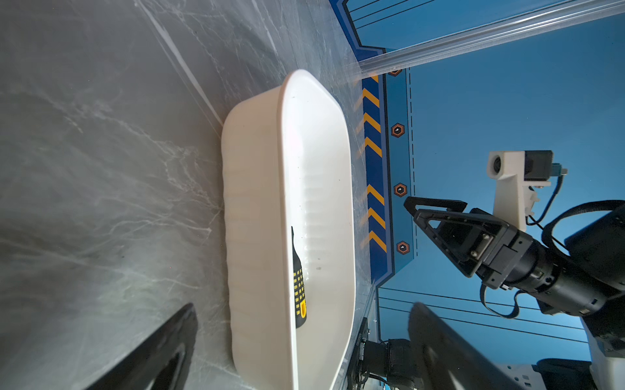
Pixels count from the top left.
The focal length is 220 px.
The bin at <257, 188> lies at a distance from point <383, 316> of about 0.891 metres.
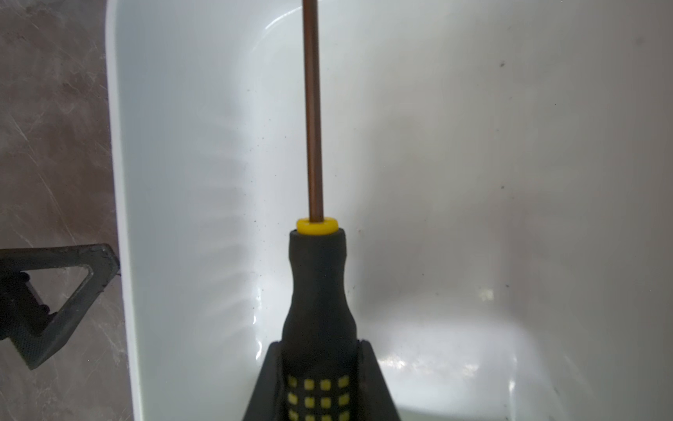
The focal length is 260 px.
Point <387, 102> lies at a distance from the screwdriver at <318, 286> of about 0.088 metres.
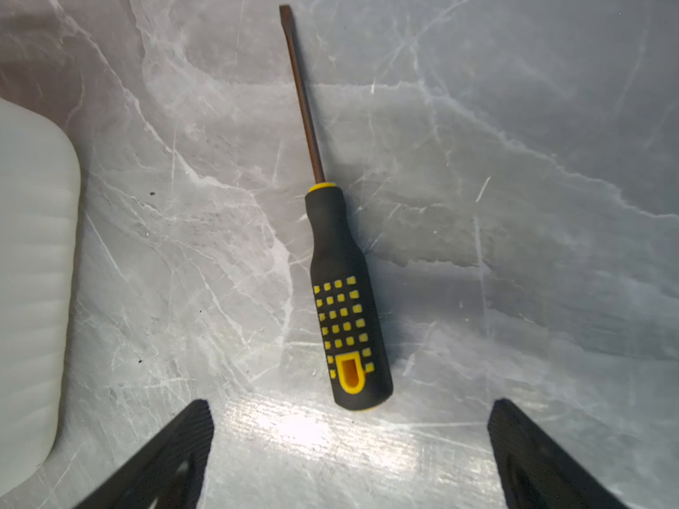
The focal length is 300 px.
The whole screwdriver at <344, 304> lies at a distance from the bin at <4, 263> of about 0.177 metres.
